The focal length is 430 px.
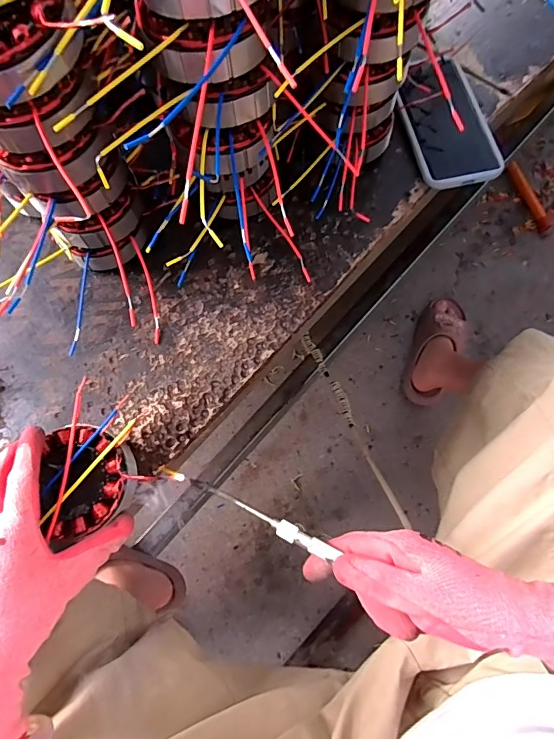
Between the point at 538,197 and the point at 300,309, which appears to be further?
the point at 538,197

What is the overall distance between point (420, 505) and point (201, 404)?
65.8 cm

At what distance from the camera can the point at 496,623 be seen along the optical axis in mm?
263

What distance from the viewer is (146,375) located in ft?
1.29

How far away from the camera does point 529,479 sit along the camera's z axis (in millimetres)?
474

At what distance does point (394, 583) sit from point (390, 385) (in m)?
0.69

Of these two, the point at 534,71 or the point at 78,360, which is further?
the point at 534,71

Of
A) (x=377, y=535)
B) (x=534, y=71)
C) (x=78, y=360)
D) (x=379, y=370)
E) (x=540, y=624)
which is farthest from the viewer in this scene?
(x=379, y=370)

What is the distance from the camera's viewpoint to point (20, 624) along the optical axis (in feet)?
0.87

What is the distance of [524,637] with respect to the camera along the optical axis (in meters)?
0.26

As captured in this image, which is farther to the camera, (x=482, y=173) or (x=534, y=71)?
(x=534, y=71)

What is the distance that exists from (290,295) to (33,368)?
0.25 meters

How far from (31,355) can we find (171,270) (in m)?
0.15

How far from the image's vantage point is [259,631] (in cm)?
83.6

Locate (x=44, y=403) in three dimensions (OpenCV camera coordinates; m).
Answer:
(-0.211, 0.030, 0.386)

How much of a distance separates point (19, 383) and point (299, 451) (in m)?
0.62

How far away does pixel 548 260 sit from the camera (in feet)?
3.31

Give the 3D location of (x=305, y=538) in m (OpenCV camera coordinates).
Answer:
(0.021, 0.124, 0.325)

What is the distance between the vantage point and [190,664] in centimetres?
43.8

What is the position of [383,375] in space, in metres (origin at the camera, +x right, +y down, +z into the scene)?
(0.234, 0.009, 0.951)

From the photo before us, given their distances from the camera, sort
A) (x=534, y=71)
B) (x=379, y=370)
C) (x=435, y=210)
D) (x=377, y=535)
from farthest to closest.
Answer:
(x=379, y=370) > (x=435, y=210) > (x=534, y=71) > (x=377, y=535)

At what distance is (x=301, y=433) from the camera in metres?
0.93

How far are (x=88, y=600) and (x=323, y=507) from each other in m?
0.52
